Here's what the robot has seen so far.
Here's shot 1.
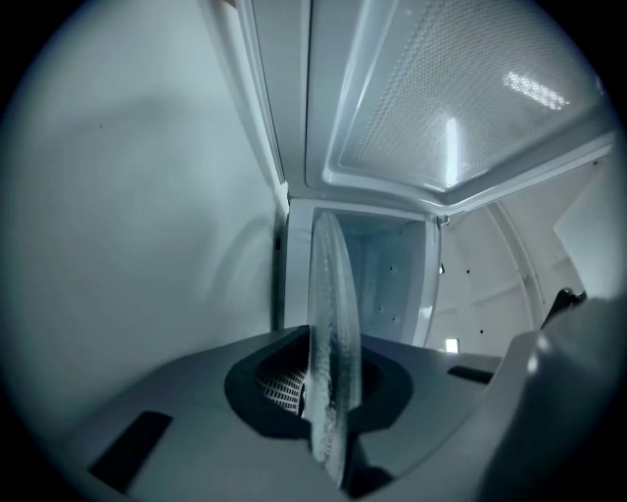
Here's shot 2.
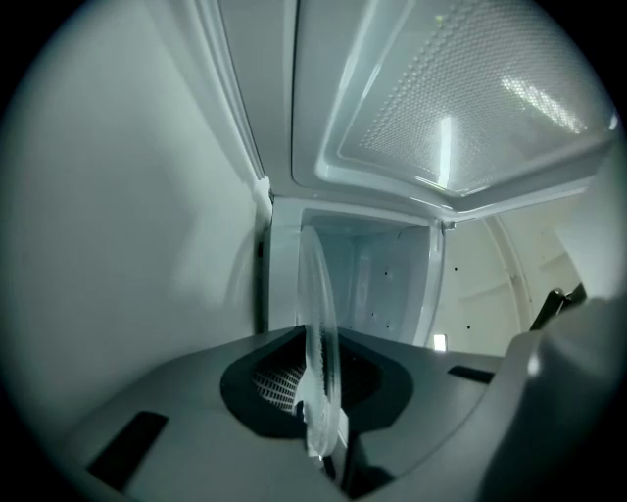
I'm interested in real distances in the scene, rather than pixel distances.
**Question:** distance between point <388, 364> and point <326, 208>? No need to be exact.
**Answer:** It comes to 132 millimeters.

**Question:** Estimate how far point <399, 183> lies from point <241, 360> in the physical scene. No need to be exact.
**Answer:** I get 158 millimeters.

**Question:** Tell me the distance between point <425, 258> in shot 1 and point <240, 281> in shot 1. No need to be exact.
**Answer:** It's about 235 millimeters.

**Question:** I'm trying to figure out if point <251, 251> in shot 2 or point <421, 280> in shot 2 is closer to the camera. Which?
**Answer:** Point <251, 251> in shot 2 is closest.

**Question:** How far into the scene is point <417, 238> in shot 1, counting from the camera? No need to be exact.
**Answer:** Around 205 millimeters.

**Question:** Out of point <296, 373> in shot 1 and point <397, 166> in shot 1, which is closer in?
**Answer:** point <296, 373> in shot 1

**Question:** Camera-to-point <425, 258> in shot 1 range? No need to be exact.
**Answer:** 185 millimeters, roughly.

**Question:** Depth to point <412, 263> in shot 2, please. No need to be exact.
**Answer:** Looks like 197 millimeters.

